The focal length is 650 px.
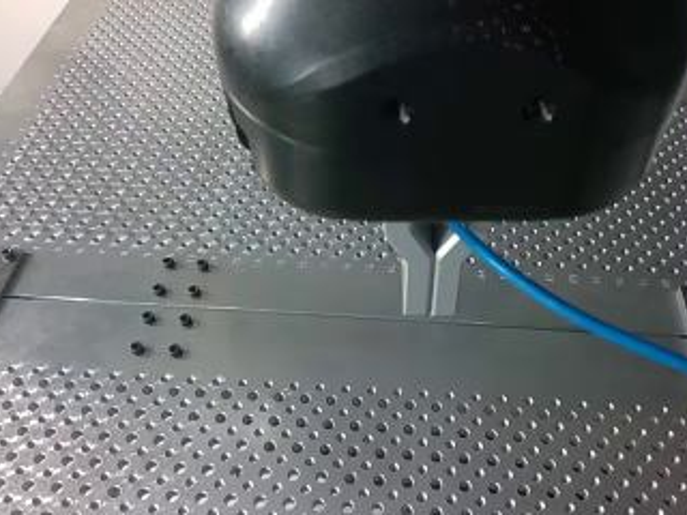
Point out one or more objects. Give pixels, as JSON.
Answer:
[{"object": "cable", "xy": [600, 327]}]

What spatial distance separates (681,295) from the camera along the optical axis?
1.781ft

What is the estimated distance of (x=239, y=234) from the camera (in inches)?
24.02

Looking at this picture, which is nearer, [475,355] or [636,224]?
[475,355]

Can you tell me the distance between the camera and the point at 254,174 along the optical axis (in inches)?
26.20

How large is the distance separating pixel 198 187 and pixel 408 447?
0.34 meters

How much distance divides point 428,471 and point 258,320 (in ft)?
0.61

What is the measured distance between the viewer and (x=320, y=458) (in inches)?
18.19

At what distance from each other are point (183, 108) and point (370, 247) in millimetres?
291

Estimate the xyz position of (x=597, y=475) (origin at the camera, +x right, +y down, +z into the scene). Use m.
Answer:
(0.178, 0.153, 0.445)

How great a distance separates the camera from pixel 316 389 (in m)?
0.50

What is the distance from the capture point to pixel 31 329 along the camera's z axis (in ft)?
1.78

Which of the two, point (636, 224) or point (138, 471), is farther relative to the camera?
point (636, 224)

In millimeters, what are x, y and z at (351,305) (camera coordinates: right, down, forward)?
(6, 41, 552)

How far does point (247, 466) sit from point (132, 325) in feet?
0.54

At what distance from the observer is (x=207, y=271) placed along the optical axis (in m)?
0.58

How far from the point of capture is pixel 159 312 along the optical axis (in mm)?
552

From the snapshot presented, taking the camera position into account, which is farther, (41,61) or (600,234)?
(41,61)
